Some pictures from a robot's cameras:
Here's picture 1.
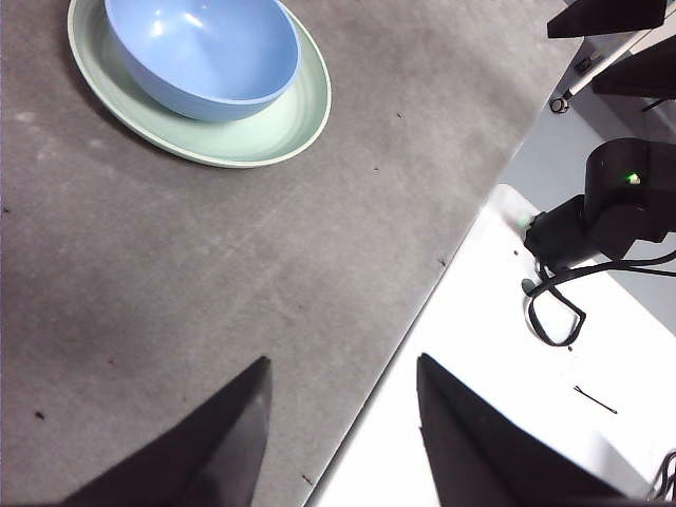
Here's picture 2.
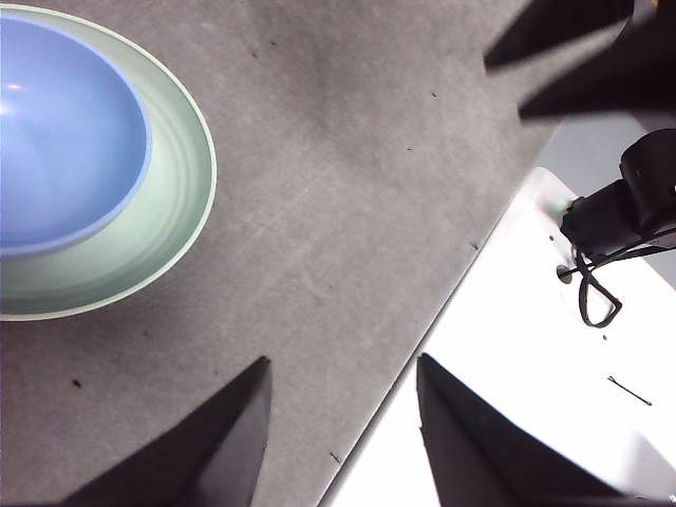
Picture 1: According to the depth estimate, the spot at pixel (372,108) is 0.477 m from the camera.
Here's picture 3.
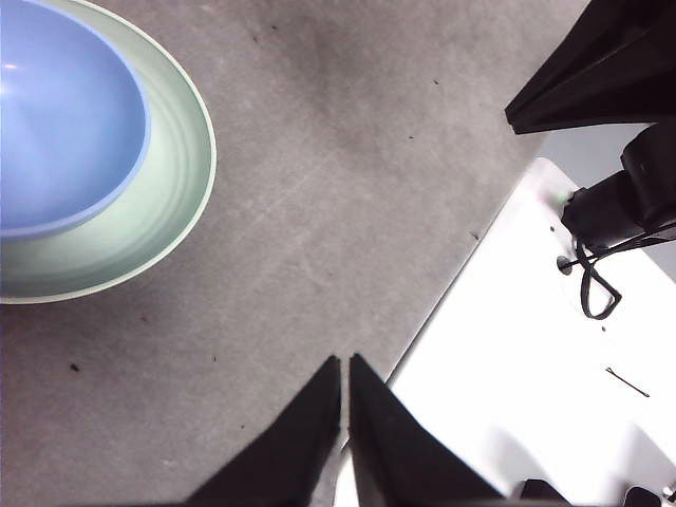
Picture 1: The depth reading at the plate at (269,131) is 0.401 m.
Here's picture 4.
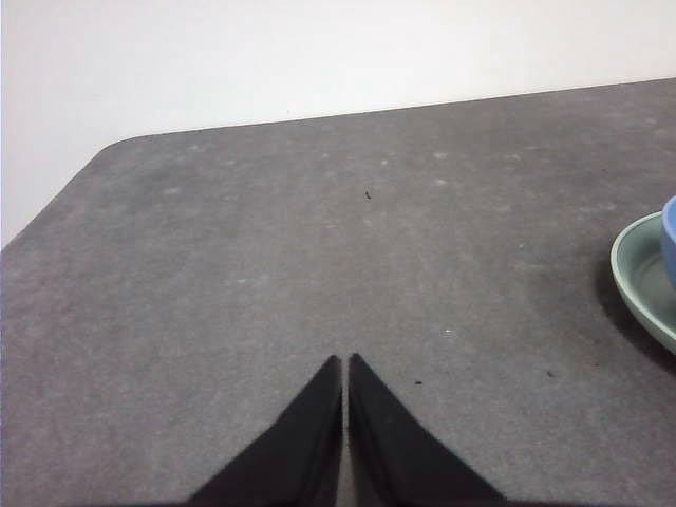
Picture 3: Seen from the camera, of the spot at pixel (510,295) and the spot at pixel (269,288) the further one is the spot at pixel (510,295).
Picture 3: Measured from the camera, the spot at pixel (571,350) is 0.432 m away.
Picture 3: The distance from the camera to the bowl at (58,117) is 0.284 m.
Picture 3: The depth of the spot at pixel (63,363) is 0.260 m.
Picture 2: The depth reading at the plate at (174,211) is 0.308 m.
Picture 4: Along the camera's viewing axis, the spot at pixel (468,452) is 0.231 m out.
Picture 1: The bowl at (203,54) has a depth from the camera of 0.395 m.
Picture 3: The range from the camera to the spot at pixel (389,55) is 0.456 m.
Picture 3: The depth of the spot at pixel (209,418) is 0.283 m.
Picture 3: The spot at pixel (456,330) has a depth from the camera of 0.384 m.
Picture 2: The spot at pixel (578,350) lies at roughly 0.439 m from the camera.
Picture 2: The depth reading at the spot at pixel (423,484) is 0.329 m.
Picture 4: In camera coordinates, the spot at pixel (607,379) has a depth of 0.262 m.
